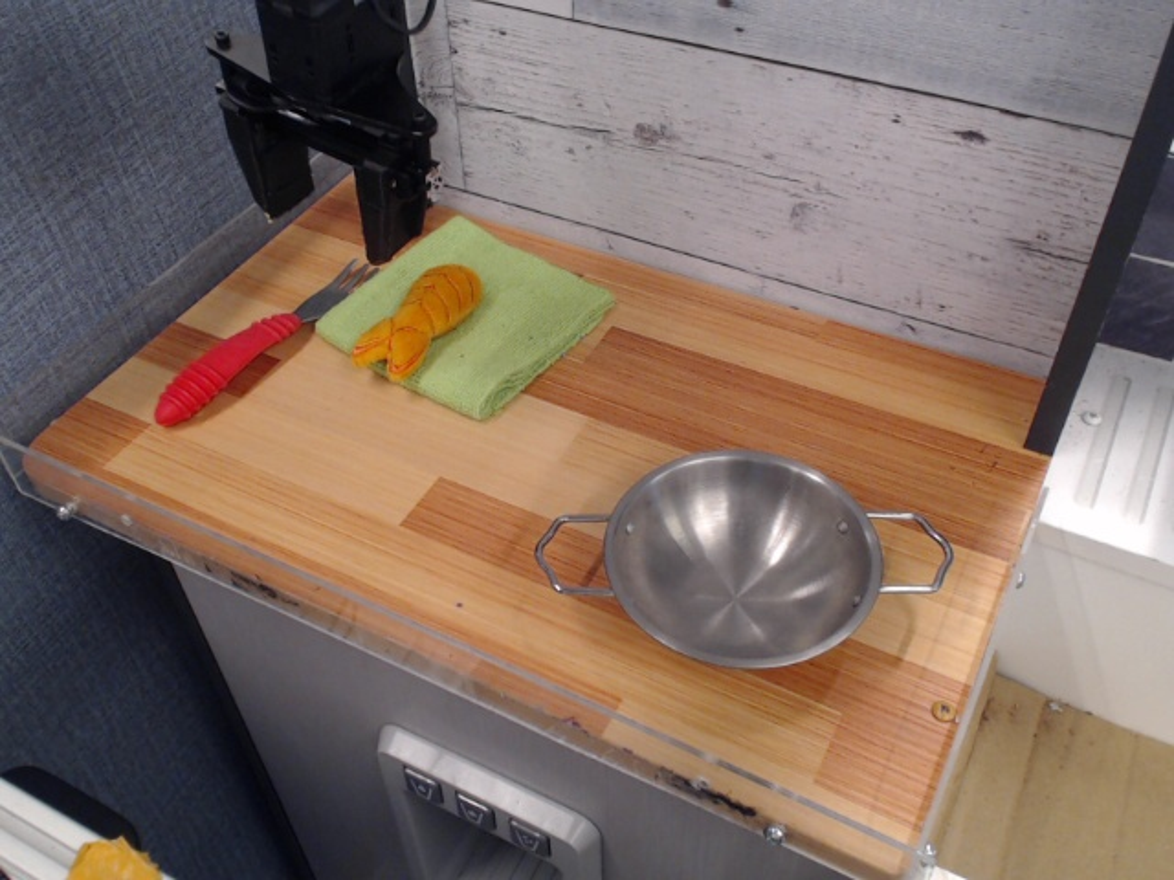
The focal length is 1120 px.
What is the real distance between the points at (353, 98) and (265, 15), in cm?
3.9
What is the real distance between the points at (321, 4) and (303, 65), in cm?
2.5
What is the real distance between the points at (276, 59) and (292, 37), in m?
0.015
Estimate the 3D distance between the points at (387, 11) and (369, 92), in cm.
3.0
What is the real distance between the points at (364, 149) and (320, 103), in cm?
2.3
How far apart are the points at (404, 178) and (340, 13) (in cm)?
6.0
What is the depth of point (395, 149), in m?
0.399
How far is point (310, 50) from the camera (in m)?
0.381
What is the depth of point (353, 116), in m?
0.394
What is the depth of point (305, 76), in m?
0.391
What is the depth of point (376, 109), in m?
0.396
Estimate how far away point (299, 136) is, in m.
0.425
